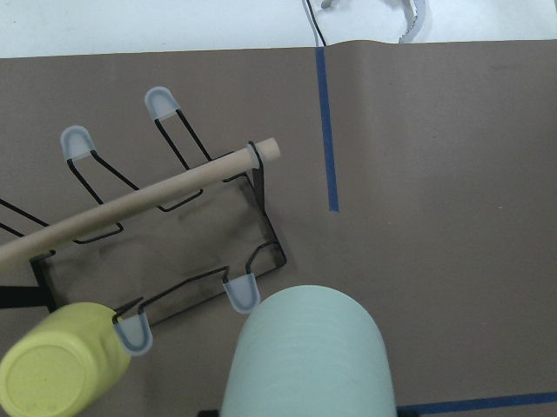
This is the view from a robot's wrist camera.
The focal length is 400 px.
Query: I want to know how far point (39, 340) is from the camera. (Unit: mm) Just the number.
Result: 243
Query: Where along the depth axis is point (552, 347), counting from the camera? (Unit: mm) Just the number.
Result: 416
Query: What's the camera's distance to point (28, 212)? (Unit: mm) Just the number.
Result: 415
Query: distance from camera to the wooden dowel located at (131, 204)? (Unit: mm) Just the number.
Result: 242
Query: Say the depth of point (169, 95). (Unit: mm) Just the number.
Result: 281
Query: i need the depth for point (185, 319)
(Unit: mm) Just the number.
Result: 403
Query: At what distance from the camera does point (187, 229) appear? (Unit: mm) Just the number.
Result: 418
